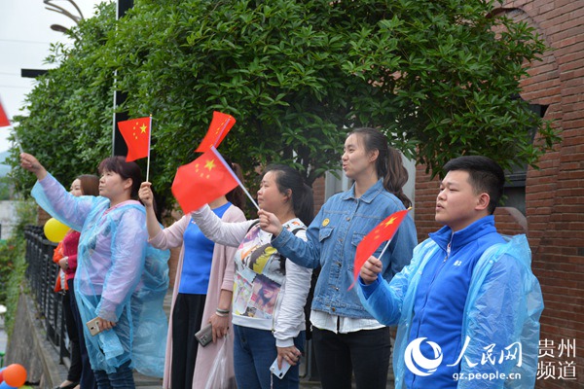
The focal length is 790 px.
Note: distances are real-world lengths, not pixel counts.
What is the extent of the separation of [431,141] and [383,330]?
1.97 meters

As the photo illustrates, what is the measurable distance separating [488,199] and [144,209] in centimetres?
328

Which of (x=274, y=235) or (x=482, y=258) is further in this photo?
(x=274, y=235)

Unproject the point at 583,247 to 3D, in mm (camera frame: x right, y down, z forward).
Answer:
(2450, 446, 6633)

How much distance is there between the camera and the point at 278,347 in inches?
168

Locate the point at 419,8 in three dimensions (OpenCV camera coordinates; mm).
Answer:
(871, -1269, 5371)

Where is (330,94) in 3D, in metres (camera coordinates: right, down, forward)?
(0.26, -0.67, 5.33)

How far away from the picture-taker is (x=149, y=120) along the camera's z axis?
5273 millimetres

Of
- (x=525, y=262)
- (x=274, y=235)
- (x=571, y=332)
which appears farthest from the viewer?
(x=571, y=332)

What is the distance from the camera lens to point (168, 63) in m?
5.42

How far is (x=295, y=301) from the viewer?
14.1 ft

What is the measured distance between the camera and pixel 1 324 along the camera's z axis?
4184 centimetres

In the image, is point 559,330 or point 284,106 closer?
point 284,106

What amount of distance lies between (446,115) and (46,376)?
5.90 meters

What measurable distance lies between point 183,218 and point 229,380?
1199 mm

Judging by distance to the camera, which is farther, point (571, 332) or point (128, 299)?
point (571, 332)

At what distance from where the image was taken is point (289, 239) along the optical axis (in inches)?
160

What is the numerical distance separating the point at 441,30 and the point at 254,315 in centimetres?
237

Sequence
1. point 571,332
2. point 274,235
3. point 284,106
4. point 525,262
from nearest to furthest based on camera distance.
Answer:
1. point 525,262
2. point 274,235
3. point 284,106
4. point 571,332

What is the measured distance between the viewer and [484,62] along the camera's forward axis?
5348 millimetres

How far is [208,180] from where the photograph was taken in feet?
14.3

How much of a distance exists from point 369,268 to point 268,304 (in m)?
1.56

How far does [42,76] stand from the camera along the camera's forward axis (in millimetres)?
13984
